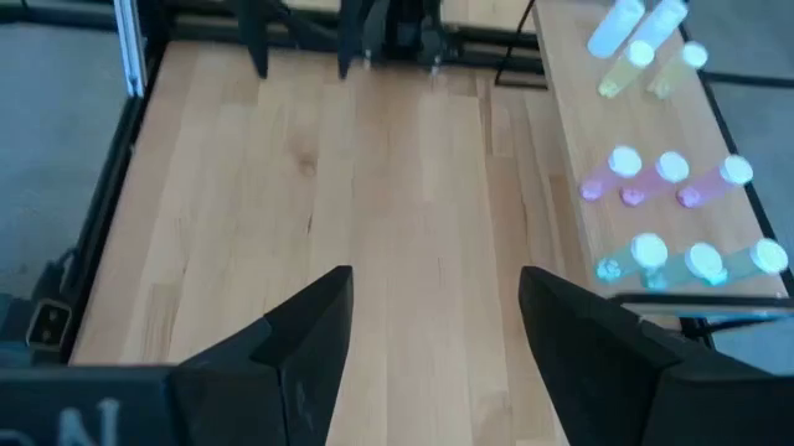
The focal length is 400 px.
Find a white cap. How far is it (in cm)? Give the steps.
Position in the image: (649, 248)
Edge pixels: (630, 250), (666, 250)
Apparent size = 666 - 630 = 36 px
Real size ≈ 2.8 cm
Depth = focal length × real size / apparent size = 400 × 2.8 / 36 = 31.1 cm
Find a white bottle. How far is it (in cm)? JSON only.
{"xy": [658, 26], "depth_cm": 46.1}
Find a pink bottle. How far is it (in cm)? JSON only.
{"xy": [728, 175], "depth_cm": 36.0}
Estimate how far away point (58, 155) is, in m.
1.366
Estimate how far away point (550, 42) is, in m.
0.489
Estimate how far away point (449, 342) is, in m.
0.473
